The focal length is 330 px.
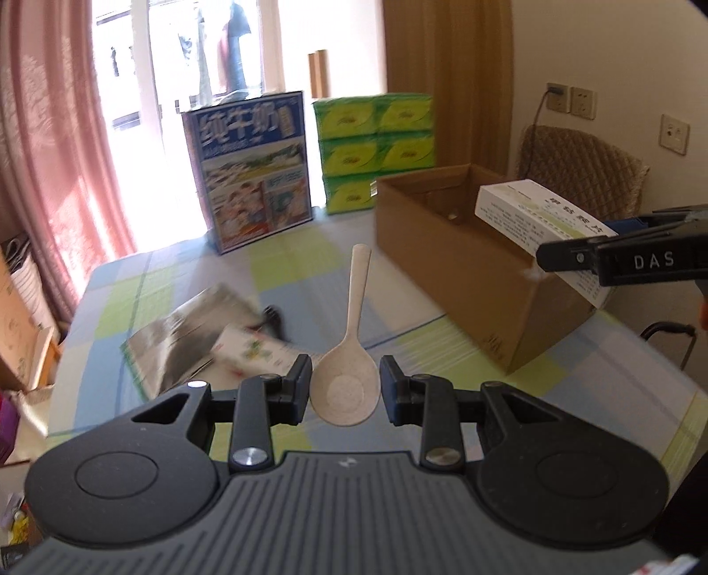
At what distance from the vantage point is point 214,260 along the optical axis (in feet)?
1.92

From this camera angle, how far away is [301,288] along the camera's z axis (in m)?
0.50

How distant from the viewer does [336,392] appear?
147 mm

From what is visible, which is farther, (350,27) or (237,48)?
(237,48)

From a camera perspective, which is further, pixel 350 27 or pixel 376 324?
pixel 350 27

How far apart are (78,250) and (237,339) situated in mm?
1428

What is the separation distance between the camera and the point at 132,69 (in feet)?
3.50

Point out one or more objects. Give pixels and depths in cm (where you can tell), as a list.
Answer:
- silver plastic bag [177,336]: 35.2 cm
- quilted chair [580,173]: 70.6 cm
- small carton [252,350]: 34.3 cm
- beige plastic spoon [354,310]
- checked tablecloth [310,274]: 53.0 cm
- cardboard box [443,230]: 37.8 cm

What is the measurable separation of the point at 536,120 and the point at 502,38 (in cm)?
28.7

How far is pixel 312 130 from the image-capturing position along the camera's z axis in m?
0.64

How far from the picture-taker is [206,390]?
0.290 ft

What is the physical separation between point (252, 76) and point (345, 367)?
6.704 ft

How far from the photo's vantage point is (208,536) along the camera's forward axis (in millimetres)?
37

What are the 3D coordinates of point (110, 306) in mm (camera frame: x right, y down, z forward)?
(-422, 45, 479)

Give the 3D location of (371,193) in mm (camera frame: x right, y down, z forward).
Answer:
(54, -195, 710)

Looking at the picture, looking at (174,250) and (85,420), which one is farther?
(174,250)

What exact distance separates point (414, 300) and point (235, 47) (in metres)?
2.05

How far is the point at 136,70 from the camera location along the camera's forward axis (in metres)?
1.08
